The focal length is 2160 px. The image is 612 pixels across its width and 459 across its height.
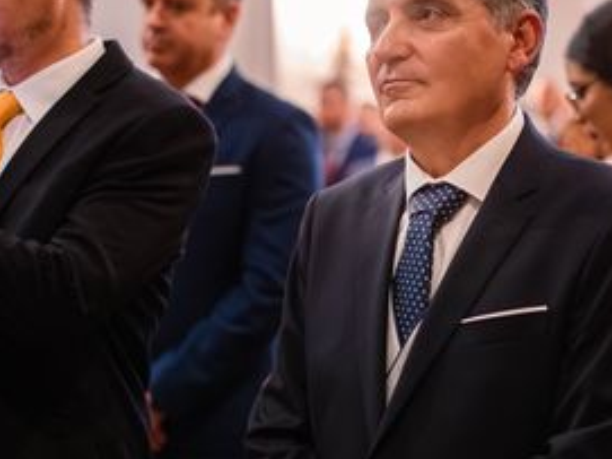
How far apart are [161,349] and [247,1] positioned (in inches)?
297

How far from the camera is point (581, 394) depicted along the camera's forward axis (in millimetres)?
2567

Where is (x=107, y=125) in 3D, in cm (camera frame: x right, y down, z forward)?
(-28, -14, 301)

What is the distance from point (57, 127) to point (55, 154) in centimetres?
4

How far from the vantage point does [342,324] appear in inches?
107

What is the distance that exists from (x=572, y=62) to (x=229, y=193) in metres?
0.88

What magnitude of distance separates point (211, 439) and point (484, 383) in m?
2.17

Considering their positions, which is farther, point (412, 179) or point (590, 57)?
point (590, 57)

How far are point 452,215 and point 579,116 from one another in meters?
1.56

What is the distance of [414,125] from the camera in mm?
2669

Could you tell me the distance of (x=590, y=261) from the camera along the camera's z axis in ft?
8.51

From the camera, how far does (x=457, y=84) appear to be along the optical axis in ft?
8.71

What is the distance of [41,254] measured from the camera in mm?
2835

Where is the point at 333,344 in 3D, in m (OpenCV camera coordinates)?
(0.03, 0.14, 2.72)

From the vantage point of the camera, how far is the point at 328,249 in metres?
2.81

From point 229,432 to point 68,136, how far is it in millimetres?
1788

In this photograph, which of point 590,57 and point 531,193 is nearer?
point 531,193

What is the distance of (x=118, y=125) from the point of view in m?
3.01

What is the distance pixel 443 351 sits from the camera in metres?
2.60

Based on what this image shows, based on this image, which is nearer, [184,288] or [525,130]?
[525,130]

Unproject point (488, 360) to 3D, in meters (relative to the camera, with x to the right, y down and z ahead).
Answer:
(0.22, 0.16, 2.58)
